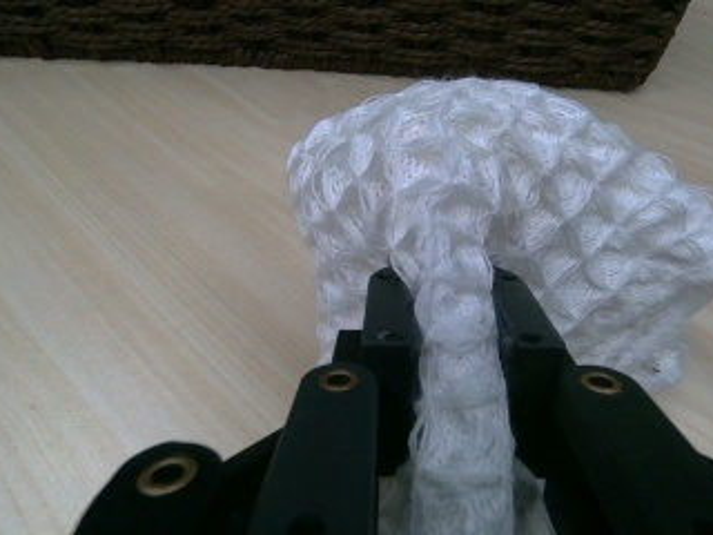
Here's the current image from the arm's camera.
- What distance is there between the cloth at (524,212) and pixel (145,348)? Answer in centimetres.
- A string stretched from the cloth at (524,212) to pixel (145,348) would measure 12.6 cm.
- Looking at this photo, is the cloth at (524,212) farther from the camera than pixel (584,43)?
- No.
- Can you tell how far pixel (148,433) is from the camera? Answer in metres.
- Relative to the camera, pixel (148,433) sits at a depth of 0.147 m.
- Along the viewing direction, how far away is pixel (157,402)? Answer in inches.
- Along the camera's viewing axis, pixel (157,402) is 6.0 in out.
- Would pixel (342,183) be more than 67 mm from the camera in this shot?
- Yes.
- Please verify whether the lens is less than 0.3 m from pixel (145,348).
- Yes.
